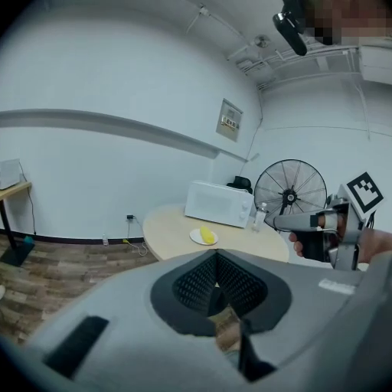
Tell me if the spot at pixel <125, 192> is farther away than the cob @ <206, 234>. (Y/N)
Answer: Y.
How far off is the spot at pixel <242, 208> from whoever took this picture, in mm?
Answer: 752 millimetres.
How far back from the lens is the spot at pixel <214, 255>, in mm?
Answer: 99 millimetres.
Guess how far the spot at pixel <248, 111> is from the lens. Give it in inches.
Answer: 63.2 inches.
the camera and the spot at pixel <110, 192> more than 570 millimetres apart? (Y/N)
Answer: Y.
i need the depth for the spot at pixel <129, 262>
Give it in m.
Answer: 1.131 metres.
